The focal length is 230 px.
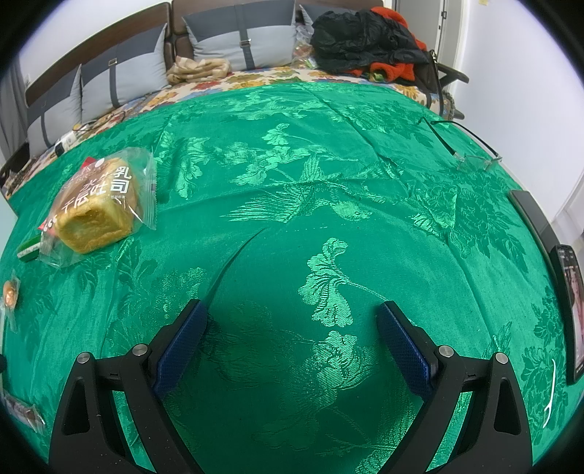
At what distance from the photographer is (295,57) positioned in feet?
2.787

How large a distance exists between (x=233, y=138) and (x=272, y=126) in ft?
0.168

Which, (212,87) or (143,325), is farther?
(212,87)

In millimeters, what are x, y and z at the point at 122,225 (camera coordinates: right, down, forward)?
(-126, -12, 136)

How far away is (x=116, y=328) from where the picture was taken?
0.339 ft

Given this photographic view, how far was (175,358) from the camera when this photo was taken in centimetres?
7.1

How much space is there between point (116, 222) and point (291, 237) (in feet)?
0.428

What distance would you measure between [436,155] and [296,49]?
105.9cm

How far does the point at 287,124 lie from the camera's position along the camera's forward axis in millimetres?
250

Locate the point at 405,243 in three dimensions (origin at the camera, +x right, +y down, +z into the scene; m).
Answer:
(0.079, 0.001, 0.140)

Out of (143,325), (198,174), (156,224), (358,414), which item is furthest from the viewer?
(198,174)

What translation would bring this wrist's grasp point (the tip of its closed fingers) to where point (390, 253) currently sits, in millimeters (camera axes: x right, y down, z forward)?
(64, -29, 7)

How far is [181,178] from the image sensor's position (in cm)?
18.7

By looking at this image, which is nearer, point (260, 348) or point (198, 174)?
point (260, 348)

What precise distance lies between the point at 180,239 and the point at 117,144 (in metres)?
0.289

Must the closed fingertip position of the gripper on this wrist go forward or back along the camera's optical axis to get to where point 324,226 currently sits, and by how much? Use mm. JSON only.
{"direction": "forward", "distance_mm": 21}

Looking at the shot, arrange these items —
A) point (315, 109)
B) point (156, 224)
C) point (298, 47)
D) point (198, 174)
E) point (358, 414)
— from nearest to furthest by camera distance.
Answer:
1. point (358, 414)
2. point (156, 224)
3. point (198, 174)
4. point (315, 109)
5. point (298, 47)

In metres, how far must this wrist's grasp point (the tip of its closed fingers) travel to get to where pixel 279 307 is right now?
0.013

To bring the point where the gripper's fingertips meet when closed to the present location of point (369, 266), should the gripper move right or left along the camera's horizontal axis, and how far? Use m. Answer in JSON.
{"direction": "right", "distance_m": 0.048}

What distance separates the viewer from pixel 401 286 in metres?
0.122

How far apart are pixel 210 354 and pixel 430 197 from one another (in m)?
0.206

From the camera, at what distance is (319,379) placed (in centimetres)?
9.5

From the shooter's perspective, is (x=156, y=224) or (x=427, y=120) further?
(x=427, y=120)

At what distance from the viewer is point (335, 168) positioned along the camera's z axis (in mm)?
190

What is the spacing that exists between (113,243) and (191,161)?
0.366ft

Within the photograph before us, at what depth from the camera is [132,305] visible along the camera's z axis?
11.3cm

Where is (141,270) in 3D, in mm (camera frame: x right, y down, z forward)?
(-101, 20, 129)
